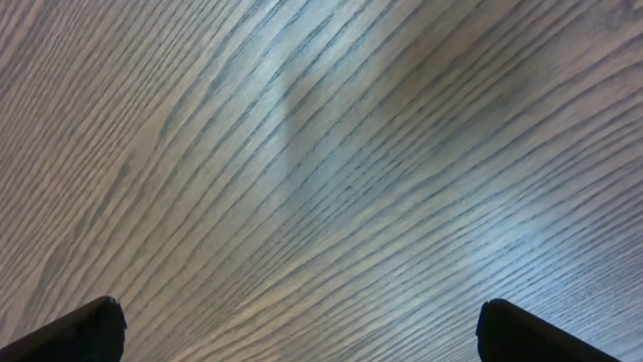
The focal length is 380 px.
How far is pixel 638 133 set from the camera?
0.189m

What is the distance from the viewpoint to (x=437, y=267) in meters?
0.229

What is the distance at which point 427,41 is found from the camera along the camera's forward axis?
18.5 centimetres

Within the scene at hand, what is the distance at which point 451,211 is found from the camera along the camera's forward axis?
21.5 centimetres

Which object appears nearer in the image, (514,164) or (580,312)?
(514,164)

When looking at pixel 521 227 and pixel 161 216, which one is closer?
pixel 521 227

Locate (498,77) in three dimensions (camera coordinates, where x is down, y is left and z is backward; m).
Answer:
(-0.050, -0.085, -0.187)

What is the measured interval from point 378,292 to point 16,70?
259 mm

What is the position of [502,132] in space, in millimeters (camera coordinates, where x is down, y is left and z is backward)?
(-25, -91, -196)

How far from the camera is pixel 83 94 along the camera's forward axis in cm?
21.6

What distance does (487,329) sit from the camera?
94 millimetres

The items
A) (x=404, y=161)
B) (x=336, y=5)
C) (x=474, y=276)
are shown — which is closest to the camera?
(x=336, y=5)

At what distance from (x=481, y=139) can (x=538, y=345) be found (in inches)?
5.54

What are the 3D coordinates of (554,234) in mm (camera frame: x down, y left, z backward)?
(29, -127, -212)

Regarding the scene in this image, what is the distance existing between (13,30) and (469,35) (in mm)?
250

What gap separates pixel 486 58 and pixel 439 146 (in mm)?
47

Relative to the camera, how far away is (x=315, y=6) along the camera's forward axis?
0.184 metres

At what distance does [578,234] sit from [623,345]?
0.268 ft

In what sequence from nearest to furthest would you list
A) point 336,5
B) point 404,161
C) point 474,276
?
point 336,5 → point 404,161 → point 474,276

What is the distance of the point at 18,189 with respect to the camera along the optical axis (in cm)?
24.7

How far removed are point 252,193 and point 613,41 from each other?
0.632 feet

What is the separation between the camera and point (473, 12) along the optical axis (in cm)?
17.8
